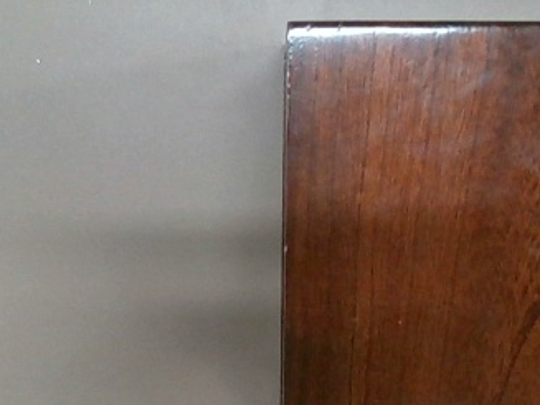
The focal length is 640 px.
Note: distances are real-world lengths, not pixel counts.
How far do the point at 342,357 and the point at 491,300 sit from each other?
8.4cm

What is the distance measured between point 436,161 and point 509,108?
4.3 cm

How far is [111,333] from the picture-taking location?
0.564 metres

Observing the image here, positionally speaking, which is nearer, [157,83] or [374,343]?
[374,343]

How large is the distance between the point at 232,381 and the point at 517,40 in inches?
15.01

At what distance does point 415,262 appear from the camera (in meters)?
0.335

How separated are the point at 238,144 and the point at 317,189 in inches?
8.56

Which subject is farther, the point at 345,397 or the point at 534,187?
the point at 345,397

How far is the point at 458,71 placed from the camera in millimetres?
317

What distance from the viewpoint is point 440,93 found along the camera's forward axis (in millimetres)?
319

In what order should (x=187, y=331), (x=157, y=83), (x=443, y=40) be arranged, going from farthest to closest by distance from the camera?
(x=187, y=331) → (x=157, y=83) → (x=443, y=40)

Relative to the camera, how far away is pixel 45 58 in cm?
52.3

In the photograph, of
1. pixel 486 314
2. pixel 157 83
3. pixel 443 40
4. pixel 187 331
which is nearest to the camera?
pixel 443 40

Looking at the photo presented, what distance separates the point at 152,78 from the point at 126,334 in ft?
0.740

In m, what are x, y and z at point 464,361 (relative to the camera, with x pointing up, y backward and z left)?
(-0.085, -0.345, -0.104)

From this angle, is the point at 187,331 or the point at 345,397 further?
the point at 187,331

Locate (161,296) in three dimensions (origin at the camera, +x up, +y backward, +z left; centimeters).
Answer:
(-8.3, -55.8, 9.6)

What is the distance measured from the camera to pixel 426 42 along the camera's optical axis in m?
0.315

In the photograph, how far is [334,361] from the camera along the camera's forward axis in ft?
1.131

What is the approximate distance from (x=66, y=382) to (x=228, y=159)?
25.4 centimetres

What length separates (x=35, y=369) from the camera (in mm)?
570

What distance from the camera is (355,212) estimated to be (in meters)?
0.330

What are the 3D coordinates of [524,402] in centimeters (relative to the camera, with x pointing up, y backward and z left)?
(-10.9, -35.0, -13.8)
